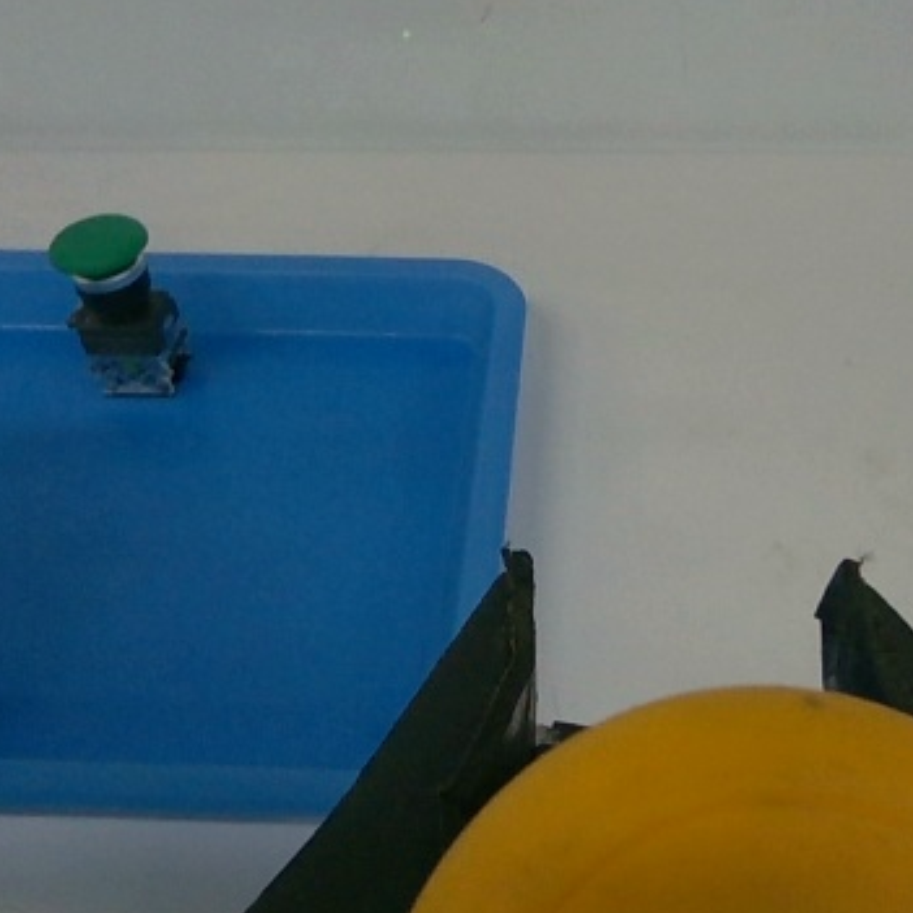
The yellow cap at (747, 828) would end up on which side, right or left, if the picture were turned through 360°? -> right
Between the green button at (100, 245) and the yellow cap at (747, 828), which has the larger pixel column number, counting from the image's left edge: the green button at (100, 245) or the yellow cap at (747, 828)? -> the yellow cap
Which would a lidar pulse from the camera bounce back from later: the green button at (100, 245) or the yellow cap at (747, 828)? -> the green button
